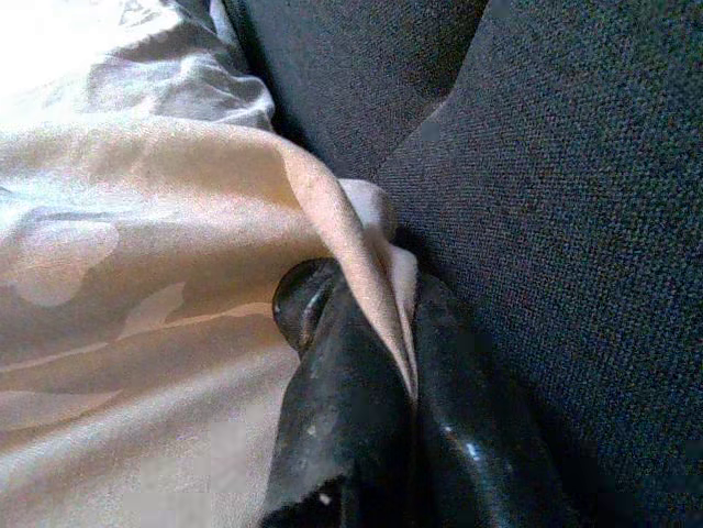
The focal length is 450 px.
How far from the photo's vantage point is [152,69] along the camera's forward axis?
10.89 inches

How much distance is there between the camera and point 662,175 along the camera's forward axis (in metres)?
0.067

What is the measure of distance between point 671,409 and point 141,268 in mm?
105

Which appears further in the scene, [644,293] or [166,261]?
[166,261]

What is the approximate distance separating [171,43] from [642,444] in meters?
0.344

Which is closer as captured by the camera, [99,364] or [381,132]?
[99,364]

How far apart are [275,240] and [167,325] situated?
0.036 metres

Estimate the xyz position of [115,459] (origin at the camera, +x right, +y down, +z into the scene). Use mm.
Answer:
(-50, 43, 93)

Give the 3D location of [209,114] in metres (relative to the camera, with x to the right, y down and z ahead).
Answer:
(-0.082, -0.082, 0.254)

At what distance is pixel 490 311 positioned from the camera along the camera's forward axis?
0.102 meters

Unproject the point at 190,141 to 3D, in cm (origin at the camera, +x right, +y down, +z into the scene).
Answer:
(-3.7, -2.7, 10.2)

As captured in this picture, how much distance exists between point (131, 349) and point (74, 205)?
0.037m

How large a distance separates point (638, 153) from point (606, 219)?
0.012 metres

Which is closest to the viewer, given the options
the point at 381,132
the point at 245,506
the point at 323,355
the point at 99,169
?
the point at 323,355

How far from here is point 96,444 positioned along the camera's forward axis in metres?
0.094

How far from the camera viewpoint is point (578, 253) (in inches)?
3.18

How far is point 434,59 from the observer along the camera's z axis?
126 mm

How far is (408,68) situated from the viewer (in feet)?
0.449

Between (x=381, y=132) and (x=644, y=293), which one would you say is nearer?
(x=644, y=293)

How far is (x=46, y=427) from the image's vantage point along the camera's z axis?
0.318ft

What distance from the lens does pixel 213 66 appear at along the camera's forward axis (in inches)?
11.72

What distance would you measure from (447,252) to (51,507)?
10.3cm

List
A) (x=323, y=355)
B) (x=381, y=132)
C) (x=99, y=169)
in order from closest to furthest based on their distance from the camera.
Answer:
(x=323, y=355)
(x=99, y=169)
(x=381, y=132)
